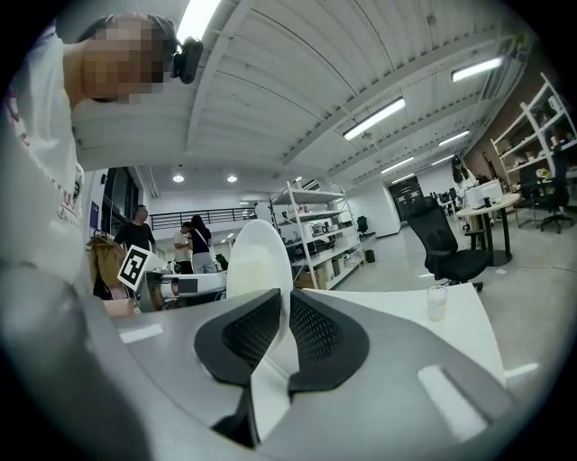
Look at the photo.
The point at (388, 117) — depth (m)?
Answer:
1.868 m.
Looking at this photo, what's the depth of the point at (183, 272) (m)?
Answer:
1.930 m.
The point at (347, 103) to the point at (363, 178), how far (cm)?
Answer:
375.0 cm.
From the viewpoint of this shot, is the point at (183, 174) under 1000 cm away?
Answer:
Yes.
